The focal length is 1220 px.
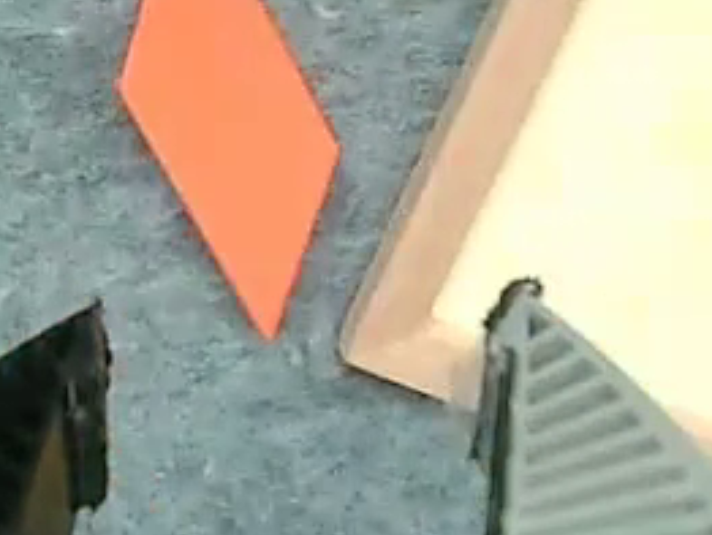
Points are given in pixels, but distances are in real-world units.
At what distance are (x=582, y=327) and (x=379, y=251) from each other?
0.036 metres

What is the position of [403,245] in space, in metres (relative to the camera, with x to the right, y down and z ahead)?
(0.007, -0.003, 0.193)

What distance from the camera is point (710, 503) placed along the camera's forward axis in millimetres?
100

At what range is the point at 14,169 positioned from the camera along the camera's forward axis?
19.3 cm

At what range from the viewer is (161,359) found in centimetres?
20.8

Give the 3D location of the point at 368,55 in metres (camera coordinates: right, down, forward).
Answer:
(0.002, -0.033, 0.191)

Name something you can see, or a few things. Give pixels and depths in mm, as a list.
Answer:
- wooden tray (523, 33): 183 mm
- orange parallelogram (226, 109): 182 mm

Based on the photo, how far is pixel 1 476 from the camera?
103 mm

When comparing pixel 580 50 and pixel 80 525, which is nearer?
pixel 580 50

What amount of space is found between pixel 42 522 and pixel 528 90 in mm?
107

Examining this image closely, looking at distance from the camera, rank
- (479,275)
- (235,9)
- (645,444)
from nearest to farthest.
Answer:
(645,444), (235,9), (479,275)

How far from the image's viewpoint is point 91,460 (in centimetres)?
12.2

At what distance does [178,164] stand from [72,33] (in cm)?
2.7

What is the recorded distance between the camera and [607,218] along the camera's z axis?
0.665 feet

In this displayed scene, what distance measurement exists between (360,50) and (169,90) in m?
0.031

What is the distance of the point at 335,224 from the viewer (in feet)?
0.660

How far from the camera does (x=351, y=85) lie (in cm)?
19.3

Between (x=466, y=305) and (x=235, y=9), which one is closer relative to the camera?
(x=235, y=9)
